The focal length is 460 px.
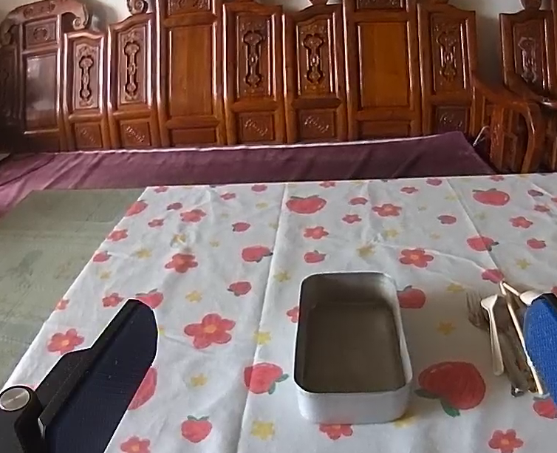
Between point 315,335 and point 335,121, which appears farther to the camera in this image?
point 335,121

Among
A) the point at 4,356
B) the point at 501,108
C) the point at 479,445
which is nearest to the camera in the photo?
the point at 479,445

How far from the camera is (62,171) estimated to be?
59.79 inches

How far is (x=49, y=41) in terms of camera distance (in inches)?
65.13

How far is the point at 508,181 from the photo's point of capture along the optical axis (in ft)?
3.036

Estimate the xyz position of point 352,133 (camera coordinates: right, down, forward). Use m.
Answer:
(0.264, -0.333, 1.591)

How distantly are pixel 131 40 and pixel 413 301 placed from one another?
59.18 inches

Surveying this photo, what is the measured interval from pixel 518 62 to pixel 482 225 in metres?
1.025

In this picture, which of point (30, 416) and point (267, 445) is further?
point (267, 445)

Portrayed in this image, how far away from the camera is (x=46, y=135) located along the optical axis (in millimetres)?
1756

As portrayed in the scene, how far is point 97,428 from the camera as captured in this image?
0.288ft

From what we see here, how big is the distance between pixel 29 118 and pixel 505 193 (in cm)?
186.3

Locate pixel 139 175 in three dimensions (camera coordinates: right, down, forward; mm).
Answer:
(-457, -156, 1433)

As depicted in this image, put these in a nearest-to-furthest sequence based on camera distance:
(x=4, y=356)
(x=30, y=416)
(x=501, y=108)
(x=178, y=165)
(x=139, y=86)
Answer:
(x=30, y=416) < (x=4, y=356) < (x=501, y=108) < (x=178, y=165) < (x=139, y=86)

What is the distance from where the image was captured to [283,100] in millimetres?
1590

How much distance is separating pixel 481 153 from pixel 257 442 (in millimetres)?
1245

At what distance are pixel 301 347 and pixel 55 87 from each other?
169.3 cm

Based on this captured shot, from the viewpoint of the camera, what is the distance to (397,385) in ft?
1.587

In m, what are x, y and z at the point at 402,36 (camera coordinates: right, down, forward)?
(0.434, -0.672, 1.470)

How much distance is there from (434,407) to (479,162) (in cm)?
102.5

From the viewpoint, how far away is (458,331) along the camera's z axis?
0.552 meters

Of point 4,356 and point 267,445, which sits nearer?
point 267,445

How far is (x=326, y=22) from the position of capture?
1499 mm
